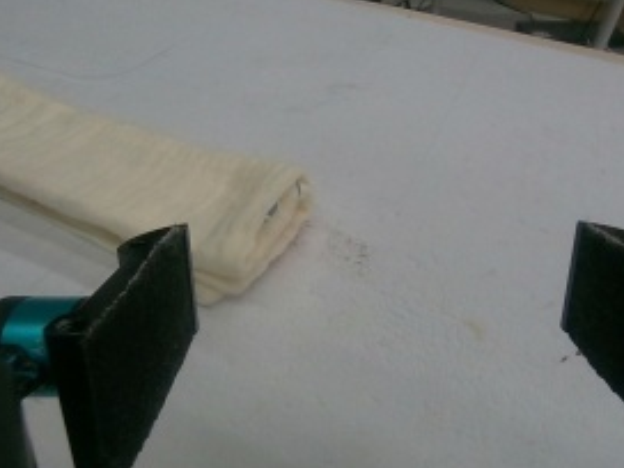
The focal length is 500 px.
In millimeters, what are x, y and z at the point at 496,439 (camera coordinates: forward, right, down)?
(162, 61, 68)

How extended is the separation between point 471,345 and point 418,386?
29 mm

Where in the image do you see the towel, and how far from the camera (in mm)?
(58, 170), 226 mm

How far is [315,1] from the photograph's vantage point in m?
0.457

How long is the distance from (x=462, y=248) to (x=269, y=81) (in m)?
0.183

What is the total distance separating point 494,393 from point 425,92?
22.2cm

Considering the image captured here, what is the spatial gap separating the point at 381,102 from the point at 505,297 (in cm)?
16.6

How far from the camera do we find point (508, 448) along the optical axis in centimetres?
16.0

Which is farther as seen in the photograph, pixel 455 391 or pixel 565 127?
pixel 565 127

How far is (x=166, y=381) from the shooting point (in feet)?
0.296

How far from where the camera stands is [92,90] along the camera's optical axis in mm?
321

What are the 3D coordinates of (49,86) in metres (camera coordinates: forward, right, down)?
(0.322, -0.167, -0.094)

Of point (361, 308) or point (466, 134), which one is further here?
point (466, 134)

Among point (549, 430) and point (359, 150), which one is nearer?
point (549, 430)

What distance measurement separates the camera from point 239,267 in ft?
0.610

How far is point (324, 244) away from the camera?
0.741ft

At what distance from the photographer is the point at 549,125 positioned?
1.021 feet

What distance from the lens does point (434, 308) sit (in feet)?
0.659
